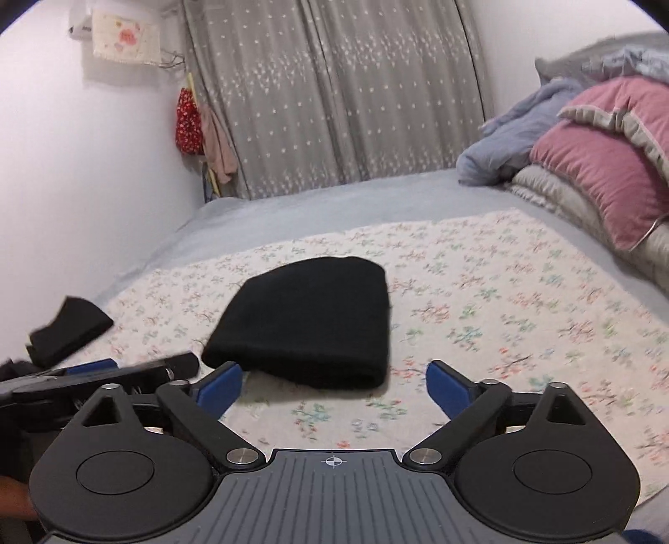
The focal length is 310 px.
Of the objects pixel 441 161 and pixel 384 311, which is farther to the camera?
pixel 441 161

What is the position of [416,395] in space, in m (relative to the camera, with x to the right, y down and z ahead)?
(0.082, 0.109, 0.312)

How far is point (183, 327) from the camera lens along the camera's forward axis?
0.536 meters

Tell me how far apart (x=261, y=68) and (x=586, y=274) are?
245.2 cm

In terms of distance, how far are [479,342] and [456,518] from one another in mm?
355

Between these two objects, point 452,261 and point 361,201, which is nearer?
point 452,261

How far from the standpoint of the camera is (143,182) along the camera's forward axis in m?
1.789

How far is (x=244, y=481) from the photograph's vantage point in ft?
0.161

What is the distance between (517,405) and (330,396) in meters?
0.279

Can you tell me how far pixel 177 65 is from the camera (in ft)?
6.329

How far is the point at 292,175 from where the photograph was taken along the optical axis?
90.60 inches

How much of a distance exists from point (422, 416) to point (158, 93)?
276.6cm

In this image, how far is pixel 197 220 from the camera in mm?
1396

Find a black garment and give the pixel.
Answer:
(67,331)

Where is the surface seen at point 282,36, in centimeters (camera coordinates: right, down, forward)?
(-42.7, -193.4, 177.5)

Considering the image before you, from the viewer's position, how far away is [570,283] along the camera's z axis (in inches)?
16.22

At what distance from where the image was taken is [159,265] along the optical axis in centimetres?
93.8

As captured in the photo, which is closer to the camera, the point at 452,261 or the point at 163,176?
the point at 452,261
